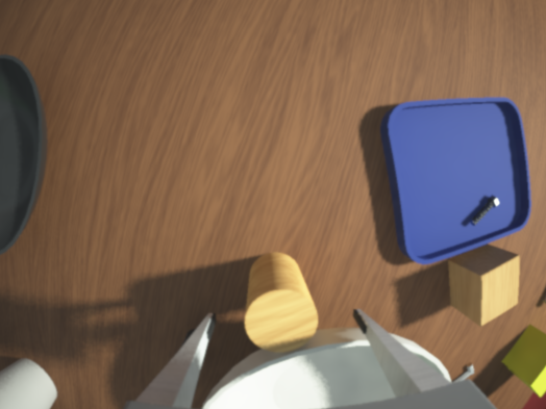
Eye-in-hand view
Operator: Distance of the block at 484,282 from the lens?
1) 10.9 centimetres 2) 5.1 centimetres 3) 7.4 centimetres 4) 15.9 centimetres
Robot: 4
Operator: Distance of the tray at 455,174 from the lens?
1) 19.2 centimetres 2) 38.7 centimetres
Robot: 1
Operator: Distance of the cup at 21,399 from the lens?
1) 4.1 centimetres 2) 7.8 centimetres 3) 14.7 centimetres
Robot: 3
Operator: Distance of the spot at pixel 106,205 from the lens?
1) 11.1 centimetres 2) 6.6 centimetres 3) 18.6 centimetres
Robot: 3
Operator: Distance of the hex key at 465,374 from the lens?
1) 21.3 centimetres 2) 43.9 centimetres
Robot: 1
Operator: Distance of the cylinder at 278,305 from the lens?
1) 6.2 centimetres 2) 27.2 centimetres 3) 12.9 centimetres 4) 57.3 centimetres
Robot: 3
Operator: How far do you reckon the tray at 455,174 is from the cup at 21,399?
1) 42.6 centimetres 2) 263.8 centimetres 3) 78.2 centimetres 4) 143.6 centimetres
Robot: 1
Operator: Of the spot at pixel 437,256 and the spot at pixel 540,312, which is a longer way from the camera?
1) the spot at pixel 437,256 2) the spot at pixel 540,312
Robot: 2
